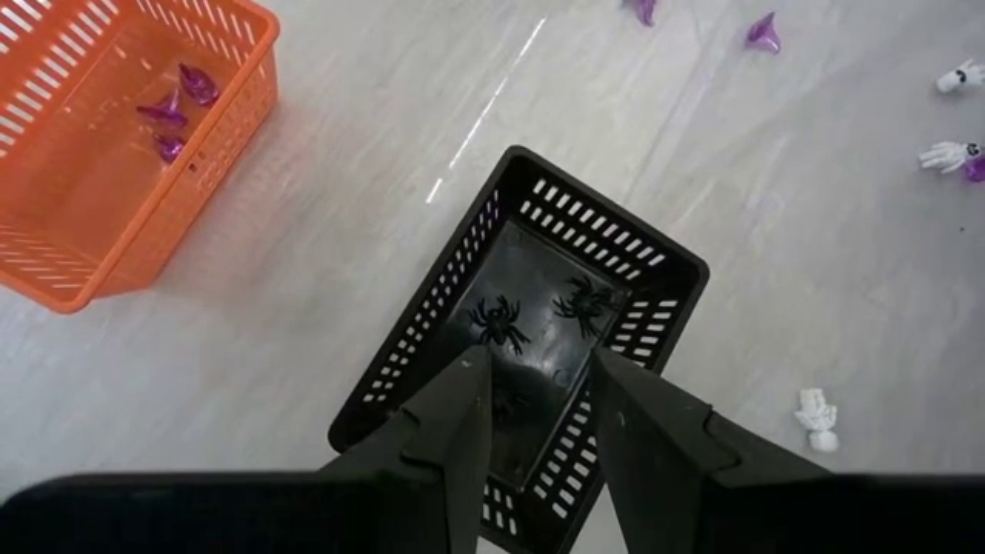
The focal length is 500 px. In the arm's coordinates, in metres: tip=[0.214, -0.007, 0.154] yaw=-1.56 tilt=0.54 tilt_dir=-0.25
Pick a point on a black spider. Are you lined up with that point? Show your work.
Black spider: at (497, 320)
Where the gripper would land: (470, 368)
Error right in the image ≈ 0.014 m
Error up in the image ≈ 0.025 m
Image right, in the arm's axes = (cos(yaw), sin(yaw)) = (cos(-1.56), sin(-1.56)) = (0.011, -1.000)
Image up, in the arm's axes = (-sin(yaw), cos(yaw)) = (1.000, 0.011)
Move = error right · image right + error up · image up = 0.014 · (0.011, -1.000) + 0.025 · (1.000, 0.011) = (0.025, -0.014) m
Target = tip + move = (0.214, -0.007) + (0.025, -0.014) = (0.239, -0.021) m
Length of the move = √(0.025² + (-0.014)²) = 0.029 m
Lined up (within 0.02 m)? 0.029 ≥ 0.02, so no
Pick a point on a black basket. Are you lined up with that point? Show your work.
Black basket: at (542, 233)
Where the gripper would land: (470, 368)
Error right in the image ≈ 0.039 m
Error up in the image ≈ 0.073 m
Image right, in the arm's axes = (cos(yaw), sin(yaw)) = (cos(-1.56), sin(-1.56)) = (0.011, -1.000)
Image up, in the arm's axes = (-sin(yaw), cos(yaw)) = (1.000, 0.011)
Move = error right · image right + error up · image up = 0.039 · (0.011, -1.000) + 0.073 · (1.000, 0.011) = (0.073, -0.038) m
Target = tip + move = (0.214, -0.007) + (0.073, -0.038) = (0.287, -0.045) m
Length of the move = √(0.073² + (-0.038)²) = 0.082 m
Lined up (within 0.02 m)? 0.082 ≥ 0.02, so no
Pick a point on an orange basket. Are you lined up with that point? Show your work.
Orange basket: at (100, 206)
Where the gripper would land: (470, 368)
Error right in the image ≈ -0.189 m
Error up in the image ≈ 0.080 m
Image right, in the arm's axes = (cos(yaw), sin(yaw)) = (cos(-1.56), sin(-1.56)) = (0.011, -1.000)
Image up, in the arm's axes = (-sin(yaw), cos(yaw)) = (1.000, 0.011)
Move = error right · image right + error up · image up = -0.189 · (0.011, -1.000) + 0.080 · (1.000, 0.011) = (0.078, 0.190) m
Target = tip + move = (0.214, -0.007) + (0.078, 0.190) = (0.292, 0.183) m
Length of the move = √(0.078² + 0.190²) = 0.205 m
Lined up (within 0.02 m)? 0.205 ≥ 0.02, so no
